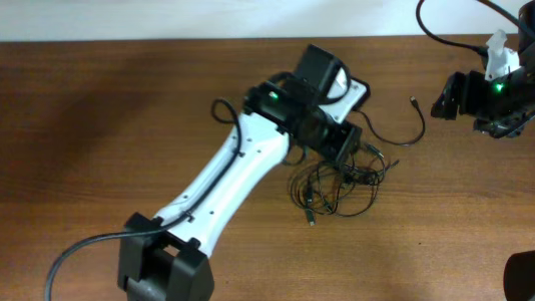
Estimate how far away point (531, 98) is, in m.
0.574
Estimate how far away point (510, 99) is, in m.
0.600
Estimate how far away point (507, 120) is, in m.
0.657
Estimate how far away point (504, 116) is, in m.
0.635
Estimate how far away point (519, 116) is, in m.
0.664
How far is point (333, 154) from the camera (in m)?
0.707
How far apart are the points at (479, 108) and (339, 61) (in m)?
0.211
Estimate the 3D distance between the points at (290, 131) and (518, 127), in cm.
35.1
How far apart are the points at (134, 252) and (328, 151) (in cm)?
34.9
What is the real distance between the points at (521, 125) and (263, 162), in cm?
39.3
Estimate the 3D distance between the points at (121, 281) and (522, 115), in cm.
58.7
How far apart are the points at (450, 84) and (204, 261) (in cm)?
44.5
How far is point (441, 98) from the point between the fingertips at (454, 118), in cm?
5.8
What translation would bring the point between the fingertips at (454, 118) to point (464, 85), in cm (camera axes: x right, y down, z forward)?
-1.5, -3.7, -8.2
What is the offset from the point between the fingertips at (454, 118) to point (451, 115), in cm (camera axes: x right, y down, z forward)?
-3.6, 0.7, -8.7
